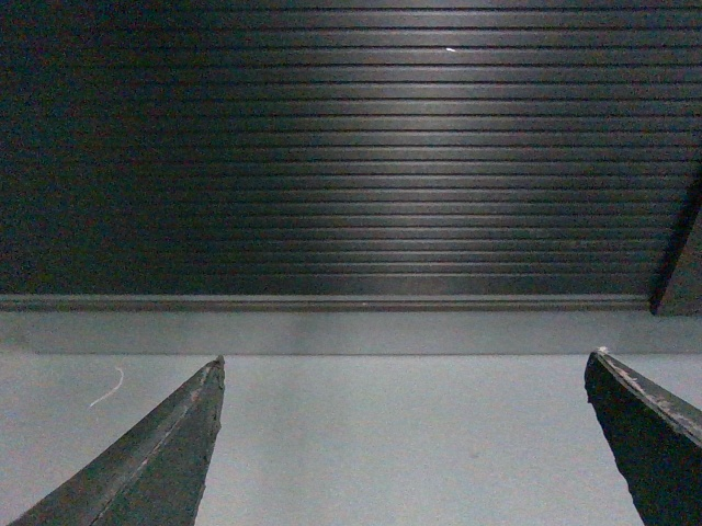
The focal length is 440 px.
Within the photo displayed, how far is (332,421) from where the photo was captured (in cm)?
81.2

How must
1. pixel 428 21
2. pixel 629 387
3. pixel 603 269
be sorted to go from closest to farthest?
pixel 629 387 → pixel 428 21 → pixel 603 269

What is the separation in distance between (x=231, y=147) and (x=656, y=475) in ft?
2.237

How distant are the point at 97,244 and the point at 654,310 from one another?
1.004 m

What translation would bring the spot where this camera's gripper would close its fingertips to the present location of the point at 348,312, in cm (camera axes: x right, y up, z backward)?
(-3.0, -5.9, -77.0)

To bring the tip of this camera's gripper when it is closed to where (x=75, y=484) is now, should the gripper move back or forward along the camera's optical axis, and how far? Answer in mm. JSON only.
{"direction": "back", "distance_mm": 33}

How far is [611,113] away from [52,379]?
3.745 ft

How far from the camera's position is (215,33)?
1.935 feet

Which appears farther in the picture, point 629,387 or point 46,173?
point 46,173

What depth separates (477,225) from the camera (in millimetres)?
738

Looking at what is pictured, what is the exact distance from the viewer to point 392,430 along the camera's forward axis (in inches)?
31.27

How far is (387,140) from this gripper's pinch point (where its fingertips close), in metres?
0.611

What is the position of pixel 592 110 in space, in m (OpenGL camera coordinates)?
(0.343, 0.237, -0.642)

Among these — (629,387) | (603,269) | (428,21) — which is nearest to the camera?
(629,387)

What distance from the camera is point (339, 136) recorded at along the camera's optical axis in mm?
665

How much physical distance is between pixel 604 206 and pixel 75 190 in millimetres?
858

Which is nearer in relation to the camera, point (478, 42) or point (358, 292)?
point (478, 42)

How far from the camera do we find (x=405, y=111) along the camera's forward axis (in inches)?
25.40

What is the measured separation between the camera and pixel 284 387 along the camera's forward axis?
88.9cm

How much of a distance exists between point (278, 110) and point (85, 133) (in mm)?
296

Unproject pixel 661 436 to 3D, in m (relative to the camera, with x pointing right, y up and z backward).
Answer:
(0.052, -0.029, -0.075)

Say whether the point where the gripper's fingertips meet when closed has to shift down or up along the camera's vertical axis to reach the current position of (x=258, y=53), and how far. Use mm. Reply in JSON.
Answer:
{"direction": "up", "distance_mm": 323}

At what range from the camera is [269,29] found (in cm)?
58.9

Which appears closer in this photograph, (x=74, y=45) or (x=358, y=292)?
(x=74, y=45)

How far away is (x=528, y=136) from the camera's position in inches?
26.10

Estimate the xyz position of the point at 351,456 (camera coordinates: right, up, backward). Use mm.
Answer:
(-12, -314, -742)

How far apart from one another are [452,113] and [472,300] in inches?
13.95
